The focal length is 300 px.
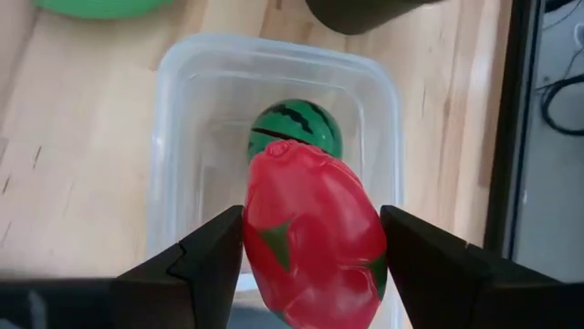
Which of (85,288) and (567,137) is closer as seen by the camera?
(85,288)

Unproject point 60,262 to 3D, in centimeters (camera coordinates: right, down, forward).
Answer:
(-14.1, 5.9, 18.0)

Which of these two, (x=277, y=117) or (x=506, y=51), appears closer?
(x=277, y=117)

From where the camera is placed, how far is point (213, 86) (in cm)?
21.4

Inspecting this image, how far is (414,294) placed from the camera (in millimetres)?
83

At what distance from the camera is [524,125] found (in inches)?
11.38

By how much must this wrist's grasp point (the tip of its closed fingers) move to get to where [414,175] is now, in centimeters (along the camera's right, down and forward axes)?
(10.0, -1.1, 15.5)

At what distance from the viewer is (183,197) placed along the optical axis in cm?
20.4

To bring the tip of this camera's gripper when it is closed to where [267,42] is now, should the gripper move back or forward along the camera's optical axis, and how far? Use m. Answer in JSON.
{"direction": "forward", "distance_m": 0.032}

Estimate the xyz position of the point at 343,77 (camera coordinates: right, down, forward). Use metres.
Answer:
(0.029, -0.049, 0.162)

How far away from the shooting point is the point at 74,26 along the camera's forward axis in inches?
7.43

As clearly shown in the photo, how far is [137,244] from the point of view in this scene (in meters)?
0.194

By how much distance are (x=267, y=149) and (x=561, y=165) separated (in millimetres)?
2046

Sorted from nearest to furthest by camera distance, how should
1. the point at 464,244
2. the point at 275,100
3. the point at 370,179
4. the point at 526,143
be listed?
1. the point at 464,244
2. the point at 275,100
3. the point at 370,179
4. the point at 526,143

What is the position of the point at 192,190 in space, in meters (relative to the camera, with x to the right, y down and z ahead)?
(-0.068, 0.016, 0.206)

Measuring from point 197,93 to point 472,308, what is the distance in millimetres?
199

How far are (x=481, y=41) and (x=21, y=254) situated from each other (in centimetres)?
41.4

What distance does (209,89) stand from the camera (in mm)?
213

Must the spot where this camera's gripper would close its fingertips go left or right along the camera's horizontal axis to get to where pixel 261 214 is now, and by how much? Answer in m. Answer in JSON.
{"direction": "left", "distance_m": 0.019}

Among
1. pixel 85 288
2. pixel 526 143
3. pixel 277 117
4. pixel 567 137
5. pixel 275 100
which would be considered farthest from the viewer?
pixel 567 137

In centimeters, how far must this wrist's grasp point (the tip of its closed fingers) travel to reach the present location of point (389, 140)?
7.7

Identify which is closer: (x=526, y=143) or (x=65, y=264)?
(x=65, y=264)

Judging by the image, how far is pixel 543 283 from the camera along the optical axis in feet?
0.170

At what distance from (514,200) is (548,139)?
66.61 inches

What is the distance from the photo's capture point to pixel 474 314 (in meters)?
0.061

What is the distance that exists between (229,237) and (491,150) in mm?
307

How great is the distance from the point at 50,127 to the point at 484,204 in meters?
0.361
